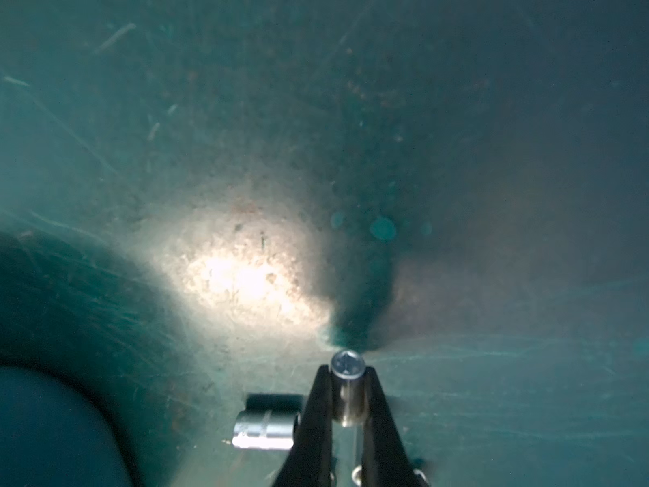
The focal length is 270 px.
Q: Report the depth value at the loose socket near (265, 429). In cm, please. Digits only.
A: 11.4
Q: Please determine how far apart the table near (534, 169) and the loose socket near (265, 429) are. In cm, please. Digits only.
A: 12.9
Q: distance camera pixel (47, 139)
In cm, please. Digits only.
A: 8.8
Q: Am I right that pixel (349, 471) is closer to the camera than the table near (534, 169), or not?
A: Nope
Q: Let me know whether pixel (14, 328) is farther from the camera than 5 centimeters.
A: Yep
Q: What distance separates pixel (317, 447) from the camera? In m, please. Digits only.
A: 0.067
